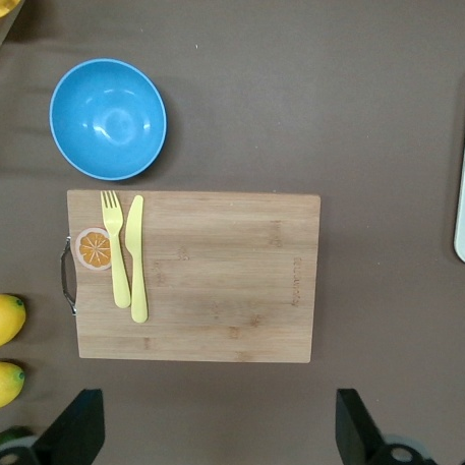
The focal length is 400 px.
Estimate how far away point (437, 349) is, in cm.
56.7
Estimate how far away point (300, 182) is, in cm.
51.7
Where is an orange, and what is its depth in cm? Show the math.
Pixel: (92, 246)
Edges: (93, 228), (93, 269)
Apparent span = 269 − 228 = 41 px
Actual span ≈ 5.5 cm
Distance from the camera = focal length × actual span / apparent span = 400 × 5.5 / 41 = 53.7 cm
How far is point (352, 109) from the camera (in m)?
0.498
